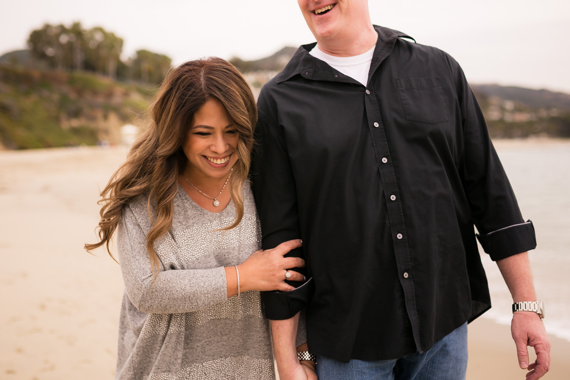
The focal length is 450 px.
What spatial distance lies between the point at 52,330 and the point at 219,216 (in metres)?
3.99

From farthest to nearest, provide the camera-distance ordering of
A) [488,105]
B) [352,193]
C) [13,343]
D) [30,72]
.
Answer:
[488,105] → [30,72] → [13,343] → [352,193]

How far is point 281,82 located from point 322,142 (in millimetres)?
362

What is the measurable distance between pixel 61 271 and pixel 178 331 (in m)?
5.84

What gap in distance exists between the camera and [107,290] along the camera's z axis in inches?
239

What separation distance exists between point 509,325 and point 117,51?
76614mm

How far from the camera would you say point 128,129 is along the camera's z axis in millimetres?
41390

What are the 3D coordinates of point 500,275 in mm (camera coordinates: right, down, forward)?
(3526, 1401, 7416)

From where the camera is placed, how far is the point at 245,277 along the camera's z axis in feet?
5.51

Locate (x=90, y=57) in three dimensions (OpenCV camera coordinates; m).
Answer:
(-30.09, -20.46, 68.96)

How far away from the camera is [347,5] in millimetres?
1801

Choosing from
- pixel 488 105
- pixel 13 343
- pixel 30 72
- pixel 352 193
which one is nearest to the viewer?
pixel 352 193

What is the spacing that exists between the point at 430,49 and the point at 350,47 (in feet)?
1.09

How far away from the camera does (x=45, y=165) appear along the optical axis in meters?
25.0

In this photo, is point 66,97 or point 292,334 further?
point 66,97

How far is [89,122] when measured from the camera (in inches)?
1926

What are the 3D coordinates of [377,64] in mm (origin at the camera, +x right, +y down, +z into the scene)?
(368, -500, 1796)

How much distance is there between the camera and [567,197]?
58.0 ft

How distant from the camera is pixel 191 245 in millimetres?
1771

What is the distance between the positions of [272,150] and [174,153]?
1.30 feet

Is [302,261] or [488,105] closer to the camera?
[302,261]

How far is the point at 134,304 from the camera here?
65.5 inches

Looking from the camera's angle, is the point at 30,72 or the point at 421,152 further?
the point at 30,72
